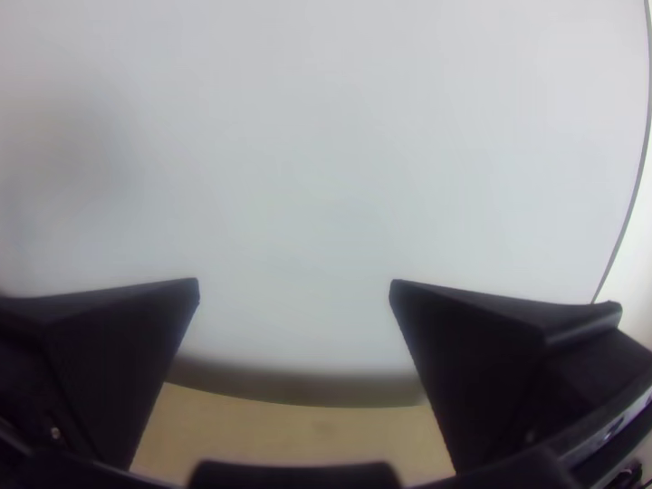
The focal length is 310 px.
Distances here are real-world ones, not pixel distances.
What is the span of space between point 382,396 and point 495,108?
1.961 feet

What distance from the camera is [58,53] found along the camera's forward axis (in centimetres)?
28.9

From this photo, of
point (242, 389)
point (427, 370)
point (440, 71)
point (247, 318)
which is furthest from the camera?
point (242, 389)

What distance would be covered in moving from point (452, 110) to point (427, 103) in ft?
0.116

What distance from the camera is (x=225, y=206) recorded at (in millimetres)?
416

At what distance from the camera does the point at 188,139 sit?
368 millimetres

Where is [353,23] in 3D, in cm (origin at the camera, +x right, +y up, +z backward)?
(3.9, 25.9, -30.0)

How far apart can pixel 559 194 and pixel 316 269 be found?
0.418 m

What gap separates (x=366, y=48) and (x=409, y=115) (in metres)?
0.099

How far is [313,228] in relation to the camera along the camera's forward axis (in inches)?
16.94

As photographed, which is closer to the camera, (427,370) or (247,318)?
(427,370)

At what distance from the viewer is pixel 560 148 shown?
14.36 inches

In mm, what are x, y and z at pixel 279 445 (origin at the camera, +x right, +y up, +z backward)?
(-60, -302, -388)

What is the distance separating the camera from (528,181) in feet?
1.289

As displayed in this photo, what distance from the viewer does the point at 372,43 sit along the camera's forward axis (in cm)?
31.2

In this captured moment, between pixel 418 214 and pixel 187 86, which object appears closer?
pixel 187 86

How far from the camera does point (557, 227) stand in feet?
1.411

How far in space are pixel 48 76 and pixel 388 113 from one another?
1.832 ft

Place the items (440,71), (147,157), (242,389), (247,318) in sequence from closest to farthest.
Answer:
(440,71) < (147,157) < (247,318) < (242,389)

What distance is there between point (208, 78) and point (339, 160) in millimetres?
199

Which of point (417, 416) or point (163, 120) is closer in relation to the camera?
point (163, 120)

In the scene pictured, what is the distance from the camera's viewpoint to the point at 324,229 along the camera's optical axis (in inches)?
16.97

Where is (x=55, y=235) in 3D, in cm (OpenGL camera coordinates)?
(-53.7, -0.2, -45.0)
